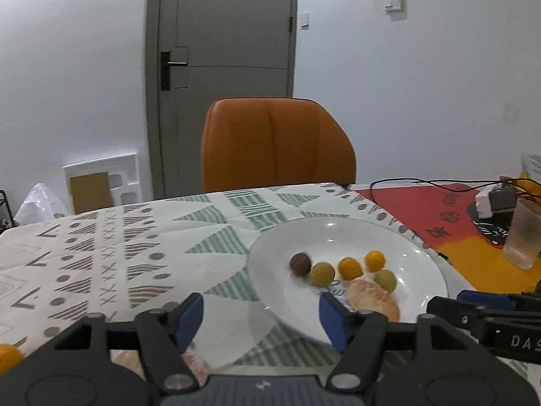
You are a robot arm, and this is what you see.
Query: I need to know which of the round brown-green fruit at pixel (323, 273) and the white plate is farther from the camera.
Result: The more distant is the white plate.
Query: How much jaw opening does the round brown-green fruit at pixel (323, 273) require (millimetres)?
Result: About 28 mm across.
